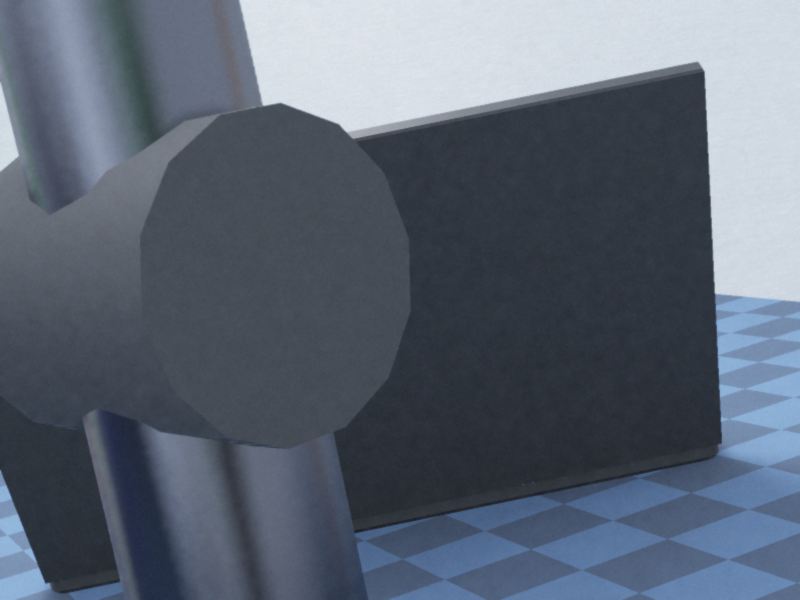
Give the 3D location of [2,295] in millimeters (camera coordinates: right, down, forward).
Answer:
(-91, -1, 372)

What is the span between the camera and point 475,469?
718mm

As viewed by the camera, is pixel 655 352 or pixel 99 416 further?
pixel 655 352

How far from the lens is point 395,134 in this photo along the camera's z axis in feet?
2.022

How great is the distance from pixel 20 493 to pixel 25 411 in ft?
1.002

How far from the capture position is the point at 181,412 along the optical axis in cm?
34.3

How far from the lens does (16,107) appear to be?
0.362 metres

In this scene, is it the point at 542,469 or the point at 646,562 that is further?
the point at 542,469

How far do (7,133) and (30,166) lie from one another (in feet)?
9.240

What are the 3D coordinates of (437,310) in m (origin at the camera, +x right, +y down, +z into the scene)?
(0.015, 0.004, 0.666)

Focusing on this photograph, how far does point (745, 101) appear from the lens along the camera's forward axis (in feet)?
10.073

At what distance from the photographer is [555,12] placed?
3.046 metres

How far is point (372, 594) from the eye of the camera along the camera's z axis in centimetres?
64.3

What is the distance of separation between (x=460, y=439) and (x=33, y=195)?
0.365 meters

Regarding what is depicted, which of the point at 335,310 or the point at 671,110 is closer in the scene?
the point at 335,310

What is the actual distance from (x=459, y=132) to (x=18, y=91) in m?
0.283

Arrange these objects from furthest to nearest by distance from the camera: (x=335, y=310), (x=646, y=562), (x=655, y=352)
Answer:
(x=655, y=352), (x=646, y=562), (x=335, y=310)

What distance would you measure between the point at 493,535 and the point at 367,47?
8.013ft

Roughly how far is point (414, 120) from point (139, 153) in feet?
0.919

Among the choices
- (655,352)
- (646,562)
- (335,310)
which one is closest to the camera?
(335,310)

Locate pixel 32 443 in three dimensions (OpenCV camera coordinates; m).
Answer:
(-0.153, 0.060, 0.676)

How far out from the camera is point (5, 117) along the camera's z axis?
10.113ft

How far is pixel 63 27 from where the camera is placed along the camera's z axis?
0.347 m
